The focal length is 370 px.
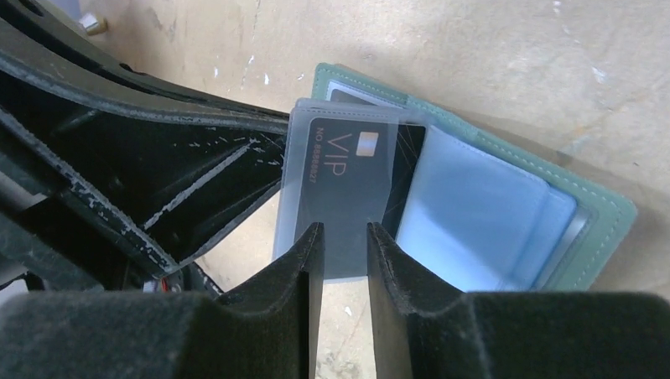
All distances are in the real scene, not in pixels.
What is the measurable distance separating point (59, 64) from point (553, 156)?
0.163m

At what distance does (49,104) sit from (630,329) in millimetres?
138

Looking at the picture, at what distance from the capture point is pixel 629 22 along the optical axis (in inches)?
4.20

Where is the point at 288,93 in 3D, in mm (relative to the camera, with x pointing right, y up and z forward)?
(-29, 62, 235)

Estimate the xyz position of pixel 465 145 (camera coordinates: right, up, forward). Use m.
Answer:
(0.051, 0.017, 0.141)

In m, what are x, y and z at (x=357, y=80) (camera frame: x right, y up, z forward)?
(0.011, 0.055, 0.183)

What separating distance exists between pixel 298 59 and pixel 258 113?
0.298 ft

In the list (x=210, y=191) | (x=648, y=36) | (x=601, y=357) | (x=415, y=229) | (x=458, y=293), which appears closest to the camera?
(x=601, y=357)

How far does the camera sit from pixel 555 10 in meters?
0.120

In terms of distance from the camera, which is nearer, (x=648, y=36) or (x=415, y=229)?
(x=648, y=36)

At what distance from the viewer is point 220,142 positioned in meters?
0.136

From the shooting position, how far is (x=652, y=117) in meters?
0.108

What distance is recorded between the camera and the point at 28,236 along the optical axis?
0.347ft

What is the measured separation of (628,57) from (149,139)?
157 mm

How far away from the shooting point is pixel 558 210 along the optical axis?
0.387ft

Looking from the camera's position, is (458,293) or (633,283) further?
(633,283)

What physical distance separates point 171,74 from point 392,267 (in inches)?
13.53

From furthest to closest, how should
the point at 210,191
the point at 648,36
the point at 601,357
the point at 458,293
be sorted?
1. the point at 210,191
2. the point at 648,36
3. the point at 458,293
4. the point at 601,357

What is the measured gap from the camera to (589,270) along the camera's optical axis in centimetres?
12.1

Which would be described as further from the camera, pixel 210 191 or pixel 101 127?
pixel 210 191

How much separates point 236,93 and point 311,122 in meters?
0.159

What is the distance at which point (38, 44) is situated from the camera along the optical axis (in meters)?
0.108

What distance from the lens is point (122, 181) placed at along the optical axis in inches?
5.02
